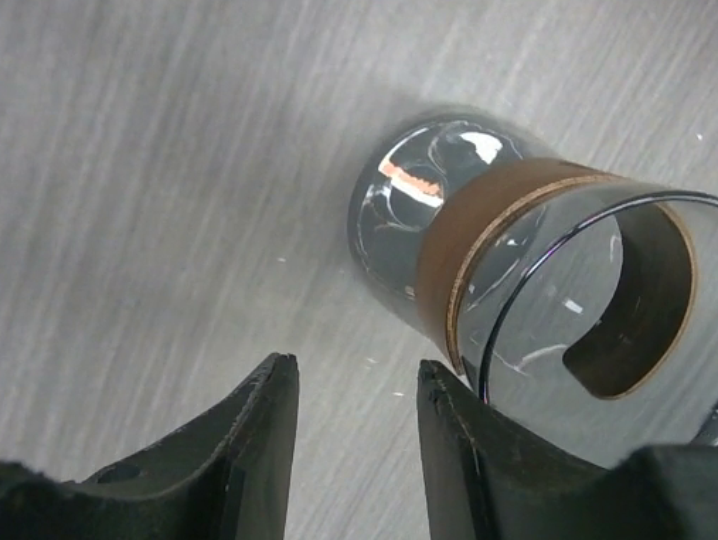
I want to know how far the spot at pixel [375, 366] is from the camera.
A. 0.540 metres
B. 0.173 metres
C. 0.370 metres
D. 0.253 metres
D

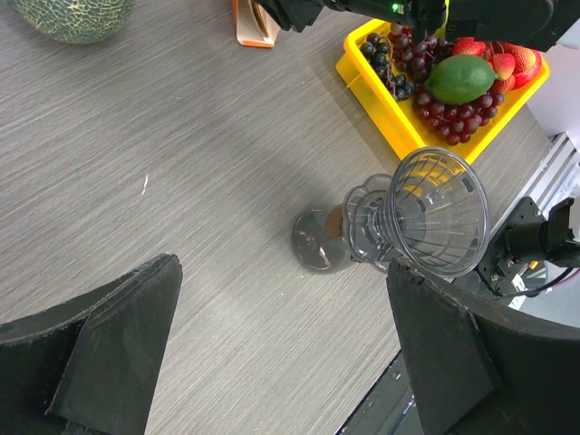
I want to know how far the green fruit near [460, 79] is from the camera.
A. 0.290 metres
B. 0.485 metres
B

